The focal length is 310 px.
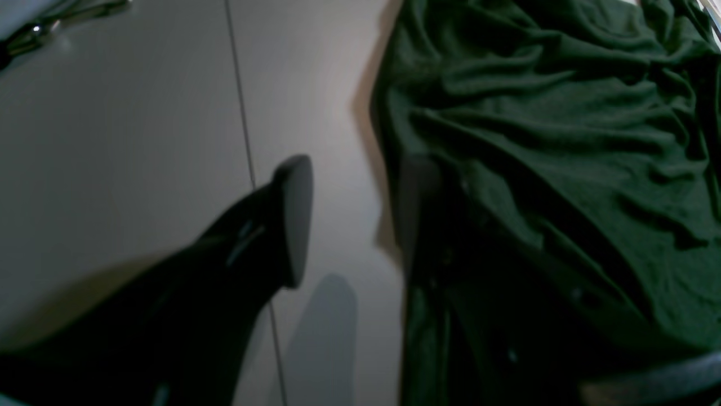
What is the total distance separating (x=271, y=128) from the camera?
0.155 meters

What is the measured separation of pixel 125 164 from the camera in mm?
128

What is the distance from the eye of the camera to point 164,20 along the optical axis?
15.4 centimetres

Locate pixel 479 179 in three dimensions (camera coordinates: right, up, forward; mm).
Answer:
(65, 15, 177)

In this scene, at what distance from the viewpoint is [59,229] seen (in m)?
0.114

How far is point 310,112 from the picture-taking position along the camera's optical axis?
0.165 m

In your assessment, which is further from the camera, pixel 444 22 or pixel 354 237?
pixel 444 22

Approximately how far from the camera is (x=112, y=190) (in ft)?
0.404

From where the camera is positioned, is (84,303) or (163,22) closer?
(84,303)

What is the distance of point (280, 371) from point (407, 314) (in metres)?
0.061

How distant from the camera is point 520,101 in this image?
0.208 m

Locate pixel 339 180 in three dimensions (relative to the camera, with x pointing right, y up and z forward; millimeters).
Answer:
(-14, 13, 159)

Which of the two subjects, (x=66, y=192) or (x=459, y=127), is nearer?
(x=66, y=192)

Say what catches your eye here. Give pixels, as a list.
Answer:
- green fabric (541, 169)

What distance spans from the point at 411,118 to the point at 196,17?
0.127 metres

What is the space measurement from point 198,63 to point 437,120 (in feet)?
0.424

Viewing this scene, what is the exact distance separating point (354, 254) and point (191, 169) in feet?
0.274

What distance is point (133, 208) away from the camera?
0.124 m
